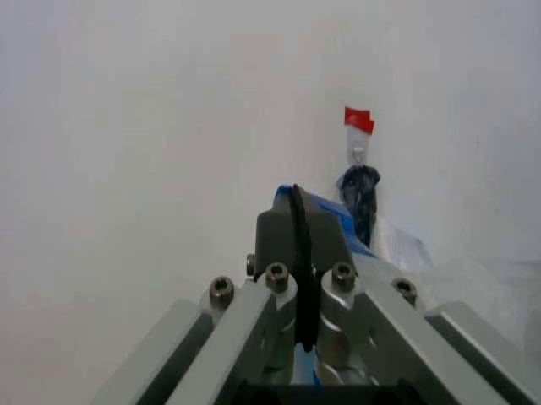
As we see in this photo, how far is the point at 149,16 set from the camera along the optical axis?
0.428 metres

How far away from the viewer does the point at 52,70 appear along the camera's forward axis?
0.406 m

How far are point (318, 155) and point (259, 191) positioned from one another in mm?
114

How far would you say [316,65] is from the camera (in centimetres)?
48.2

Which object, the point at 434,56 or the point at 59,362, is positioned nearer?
the point at 59,362

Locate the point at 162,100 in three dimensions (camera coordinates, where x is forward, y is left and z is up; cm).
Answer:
(43.6, 17.1, 12.4)

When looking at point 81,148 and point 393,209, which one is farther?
point 393,209

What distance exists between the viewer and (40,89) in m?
0.404

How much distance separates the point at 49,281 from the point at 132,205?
0.148 metres

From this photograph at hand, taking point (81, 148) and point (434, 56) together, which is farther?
point (434, 56)

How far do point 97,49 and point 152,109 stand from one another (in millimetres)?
102

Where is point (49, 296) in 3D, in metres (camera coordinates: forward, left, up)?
(0.417, 0.337, -0.105)

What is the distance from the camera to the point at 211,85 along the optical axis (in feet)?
1.476

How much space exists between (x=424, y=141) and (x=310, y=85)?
23.9 cm

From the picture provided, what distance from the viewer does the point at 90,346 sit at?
430 millimetres

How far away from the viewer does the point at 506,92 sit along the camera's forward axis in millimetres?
558

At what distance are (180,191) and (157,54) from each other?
0.546 feet

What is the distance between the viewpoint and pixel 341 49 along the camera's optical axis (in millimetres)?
490

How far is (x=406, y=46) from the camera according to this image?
0.513m

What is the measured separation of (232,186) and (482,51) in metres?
0.529

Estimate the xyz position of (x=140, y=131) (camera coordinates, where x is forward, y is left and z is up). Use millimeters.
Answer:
(432, 204, 87)
